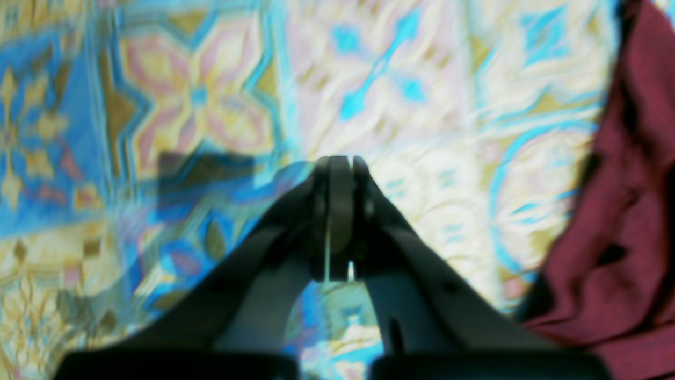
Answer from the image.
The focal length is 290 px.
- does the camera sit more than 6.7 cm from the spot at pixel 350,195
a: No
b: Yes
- b
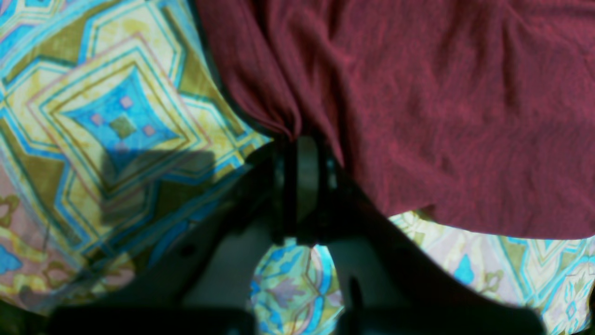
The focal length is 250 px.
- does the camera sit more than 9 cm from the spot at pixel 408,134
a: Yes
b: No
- a
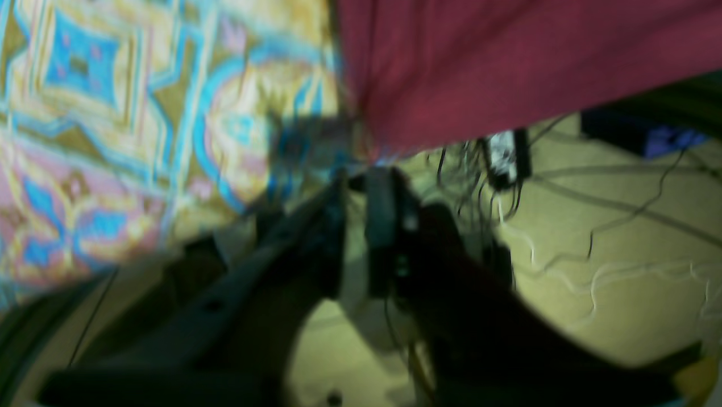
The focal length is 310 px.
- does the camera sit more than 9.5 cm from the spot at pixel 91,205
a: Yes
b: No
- a
